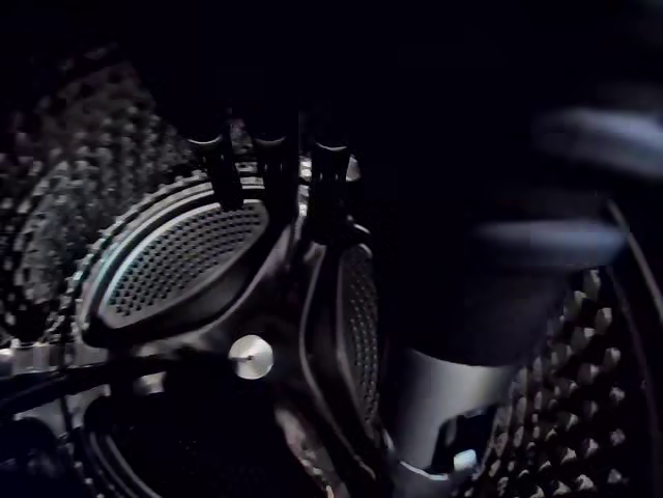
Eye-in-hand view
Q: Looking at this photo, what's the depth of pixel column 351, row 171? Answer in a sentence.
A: Pixel column 351, row 171 is at a depth of 0.160 metres.
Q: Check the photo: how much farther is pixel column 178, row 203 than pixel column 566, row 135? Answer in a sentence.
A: From the viewpoint, pixel column 178, row 203 is farther than pixel column 566, row 135 by approximately 0.405 metres.
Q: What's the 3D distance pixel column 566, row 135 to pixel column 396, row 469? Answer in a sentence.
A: Pixel column 566, row 135 and pixel column 396, row 469 sit about 0.111 metres from each other.
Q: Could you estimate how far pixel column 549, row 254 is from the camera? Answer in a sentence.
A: Pixel column 549, row 254 appears at a camera distance of 0.074 metres.
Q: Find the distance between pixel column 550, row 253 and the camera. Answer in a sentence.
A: From where the picture was taken, pixel column 550, row 253 is about 0.074 metres away.
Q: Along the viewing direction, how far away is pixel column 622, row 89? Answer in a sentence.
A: Seen from the camera, pixel column 622, row 89 lies at a depth of 0.056 metres.
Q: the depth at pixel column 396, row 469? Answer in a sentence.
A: The depth of pixel column 396, row 469 is 0.108 metres.
